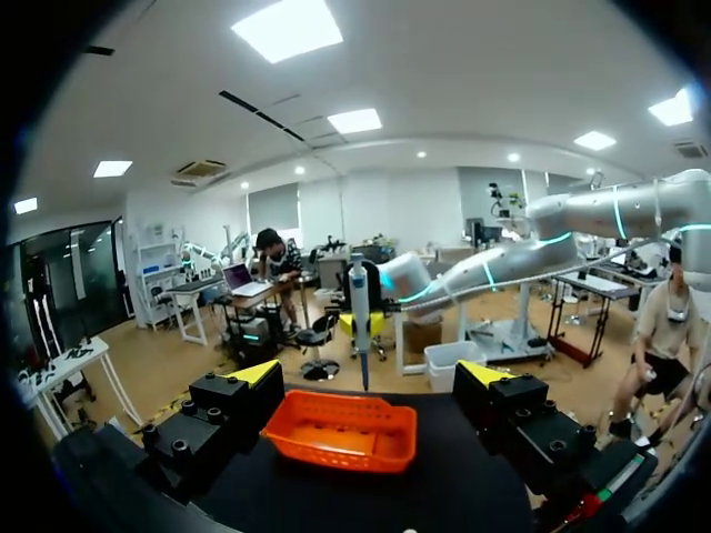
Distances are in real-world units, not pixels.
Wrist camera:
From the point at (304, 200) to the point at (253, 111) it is three hundred forty-four centimetres.
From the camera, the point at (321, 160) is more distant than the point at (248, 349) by one hundred sixty-three centimetres.
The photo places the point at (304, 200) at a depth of five hundred twenty-six centimetres.
